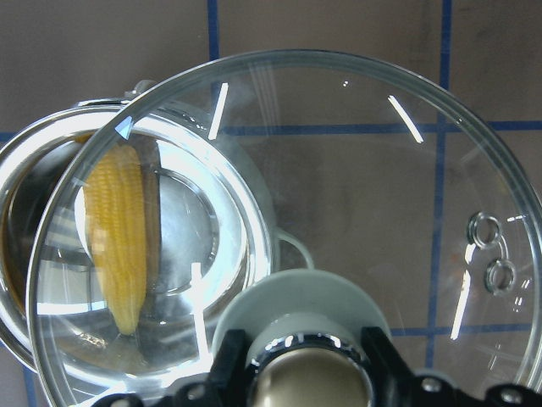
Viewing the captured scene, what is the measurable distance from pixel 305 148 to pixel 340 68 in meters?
0.186

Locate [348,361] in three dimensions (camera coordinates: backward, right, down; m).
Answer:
(-0.125, 0.023, 0.051)

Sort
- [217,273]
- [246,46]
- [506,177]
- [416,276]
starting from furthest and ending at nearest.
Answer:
[416,276]
[246,46]
[217,273]
[506,177]

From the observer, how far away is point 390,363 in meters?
0.125

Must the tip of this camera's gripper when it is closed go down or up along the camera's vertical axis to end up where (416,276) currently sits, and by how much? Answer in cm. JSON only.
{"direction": "down", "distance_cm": 2.5}

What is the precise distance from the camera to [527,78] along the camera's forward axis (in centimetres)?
41.7

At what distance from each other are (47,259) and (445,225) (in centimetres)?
33.1

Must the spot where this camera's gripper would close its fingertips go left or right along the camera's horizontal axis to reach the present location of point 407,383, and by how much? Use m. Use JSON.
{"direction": "right", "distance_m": 0.027}

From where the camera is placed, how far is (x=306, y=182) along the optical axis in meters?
0.360

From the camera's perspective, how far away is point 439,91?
0.157 metres

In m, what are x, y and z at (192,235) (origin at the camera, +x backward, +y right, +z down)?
(-0.337, -0.072, 0.030)

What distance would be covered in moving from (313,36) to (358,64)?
0.268m

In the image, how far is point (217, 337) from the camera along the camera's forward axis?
14.0cm

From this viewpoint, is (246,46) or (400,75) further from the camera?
(246,46)

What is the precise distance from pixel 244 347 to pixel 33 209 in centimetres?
28.1

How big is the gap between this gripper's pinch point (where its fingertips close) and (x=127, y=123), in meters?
0.118

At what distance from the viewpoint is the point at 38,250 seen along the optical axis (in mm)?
170

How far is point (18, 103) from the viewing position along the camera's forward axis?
409 mm

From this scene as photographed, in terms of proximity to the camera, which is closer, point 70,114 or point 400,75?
point 400,75

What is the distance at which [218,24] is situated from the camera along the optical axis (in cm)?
40.0

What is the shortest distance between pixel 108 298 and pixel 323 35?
1.050 ft

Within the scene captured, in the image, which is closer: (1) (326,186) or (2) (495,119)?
(1) (326,186)

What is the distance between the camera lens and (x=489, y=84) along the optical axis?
0.417 metres

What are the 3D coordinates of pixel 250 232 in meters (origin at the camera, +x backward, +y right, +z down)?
(-0.307, -0.020, 0.025)

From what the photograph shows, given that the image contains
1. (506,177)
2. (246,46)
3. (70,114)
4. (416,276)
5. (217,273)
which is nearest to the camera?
(506,177)

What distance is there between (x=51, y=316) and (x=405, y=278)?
362 millimetres

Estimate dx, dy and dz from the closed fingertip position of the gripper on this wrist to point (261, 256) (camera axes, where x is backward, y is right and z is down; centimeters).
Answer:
(-17.9, -2.4, -1.2)
